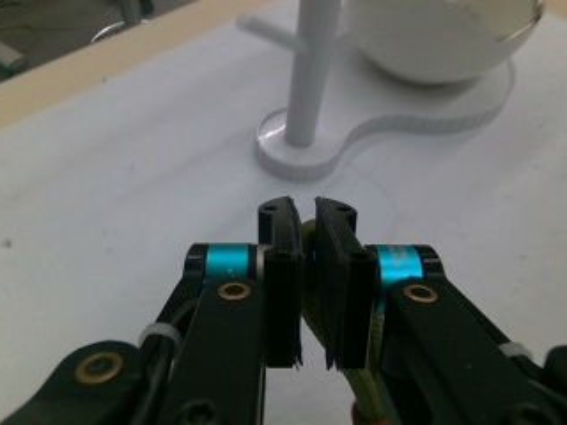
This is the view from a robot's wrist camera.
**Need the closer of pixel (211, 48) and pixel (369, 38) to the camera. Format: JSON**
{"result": "pixel (369, 38)"}

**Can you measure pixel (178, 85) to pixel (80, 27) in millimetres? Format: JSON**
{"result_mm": 1475}

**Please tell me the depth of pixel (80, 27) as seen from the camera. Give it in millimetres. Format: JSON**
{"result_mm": 1442}

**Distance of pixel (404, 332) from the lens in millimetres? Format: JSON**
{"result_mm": 63}

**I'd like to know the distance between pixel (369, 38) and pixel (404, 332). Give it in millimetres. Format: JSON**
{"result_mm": 252}

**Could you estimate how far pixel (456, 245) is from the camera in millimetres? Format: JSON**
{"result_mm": 235}

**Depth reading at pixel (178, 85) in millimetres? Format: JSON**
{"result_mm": 300}

